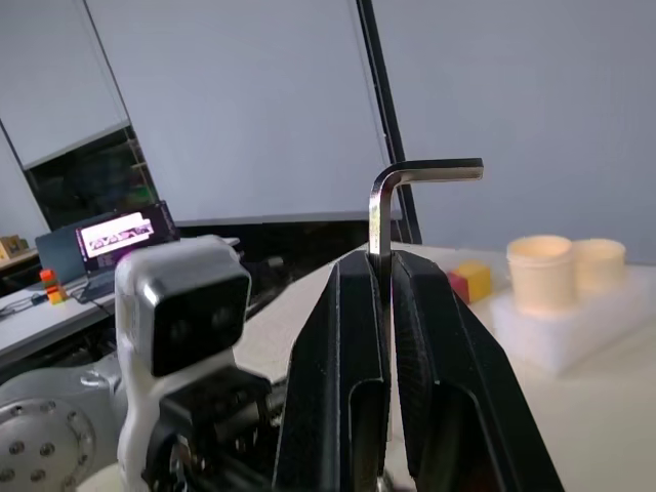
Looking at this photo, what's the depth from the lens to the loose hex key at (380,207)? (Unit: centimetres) roughly 9.6 centimetres
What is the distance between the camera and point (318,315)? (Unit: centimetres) roughly 7.5 centimetres
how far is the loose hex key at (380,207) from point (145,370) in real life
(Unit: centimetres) roughly 11.7 centimetres
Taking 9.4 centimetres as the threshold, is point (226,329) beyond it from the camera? yes
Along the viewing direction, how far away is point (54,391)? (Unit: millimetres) roughly 204 millimetres
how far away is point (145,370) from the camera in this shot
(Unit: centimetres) roughly 15.5 centimetres
